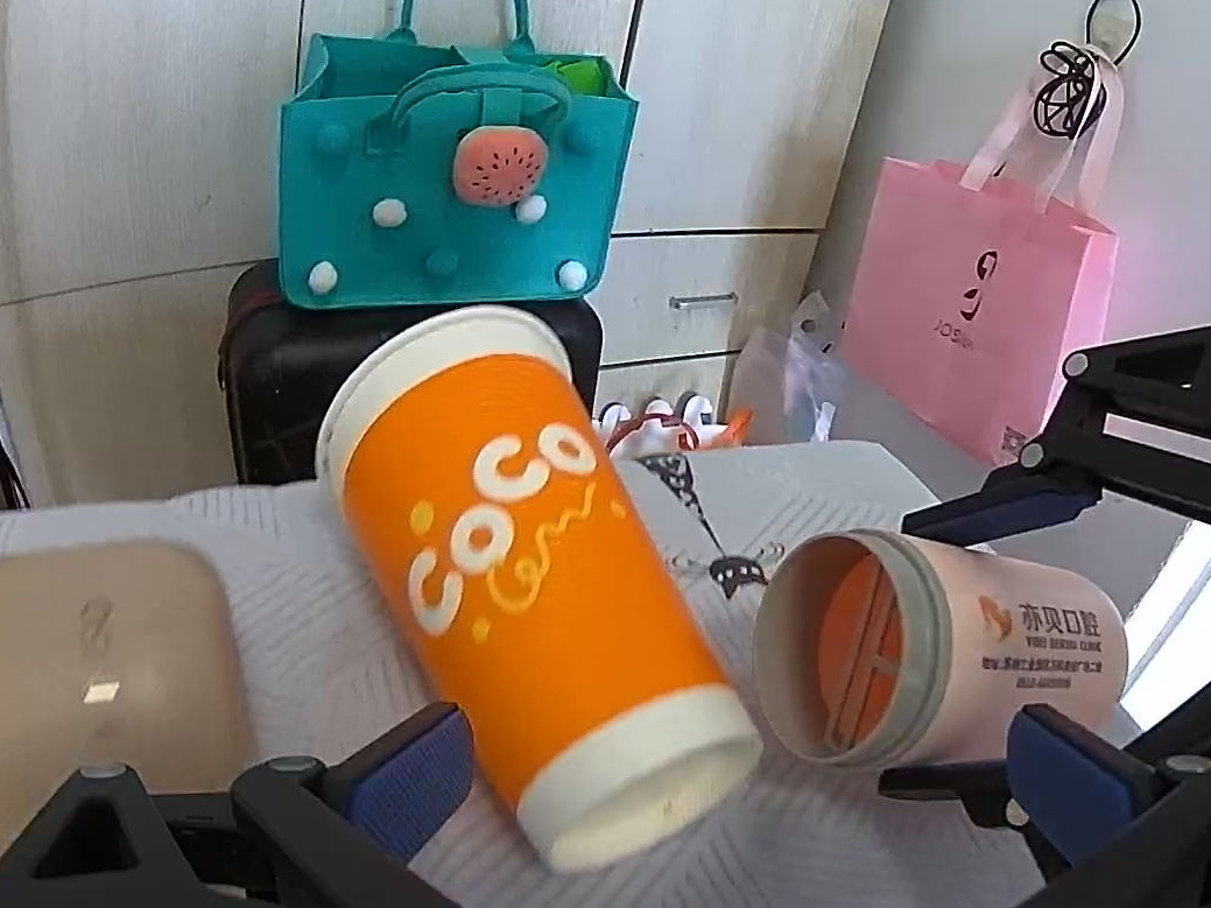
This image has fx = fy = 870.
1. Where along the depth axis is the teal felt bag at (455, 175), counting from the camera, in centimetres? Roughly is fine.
61 centimetres
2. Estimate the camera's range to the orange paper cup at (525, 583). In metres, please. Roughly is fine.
0.19 metres
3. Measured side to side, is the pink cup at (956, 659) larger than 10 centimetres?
no
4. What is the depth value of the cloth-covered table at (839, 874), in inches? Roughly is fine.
9 inches
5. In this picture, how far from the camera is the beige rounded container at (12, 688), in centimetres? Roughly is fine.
12 centimetres
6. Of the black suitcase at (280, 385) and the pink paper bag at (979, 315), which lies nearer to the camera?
the black suitcase
